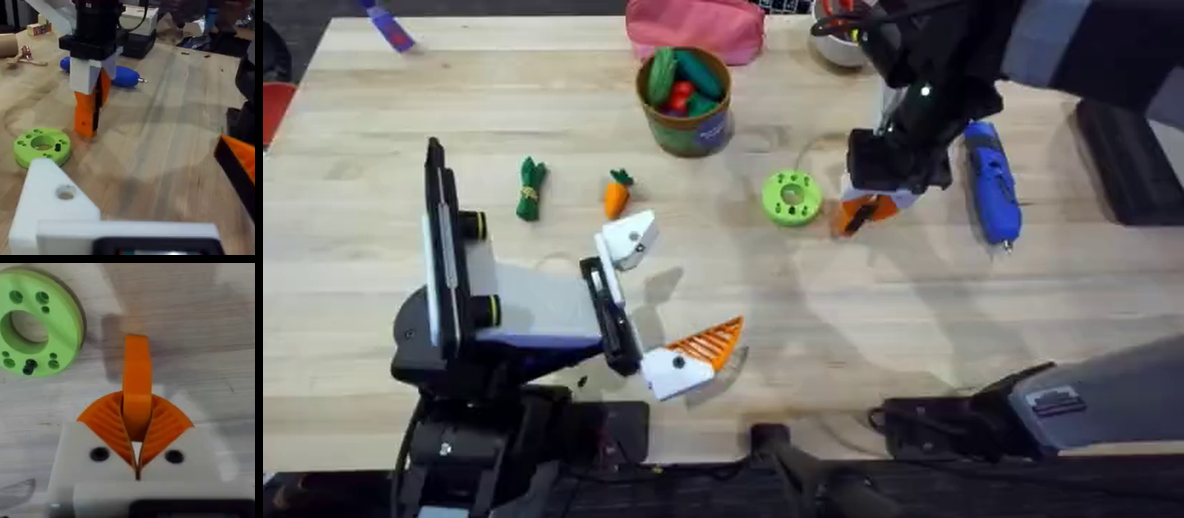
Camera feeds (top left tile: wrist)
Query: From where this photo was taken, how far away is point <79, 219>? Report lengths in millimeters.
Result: 118 millimeters
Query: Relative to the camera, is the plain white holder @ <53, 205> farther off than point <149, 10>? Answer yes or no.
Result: No
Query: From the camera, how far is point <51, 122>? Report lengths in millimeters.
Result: 476 millimeters
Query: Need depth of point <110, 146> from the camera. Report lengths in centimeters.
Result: 44 centimeters
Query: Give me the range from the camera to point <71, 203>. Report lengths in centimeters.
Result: 13 centimeters
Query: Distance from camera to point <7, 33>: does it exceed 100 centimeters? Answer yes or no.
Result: Yes
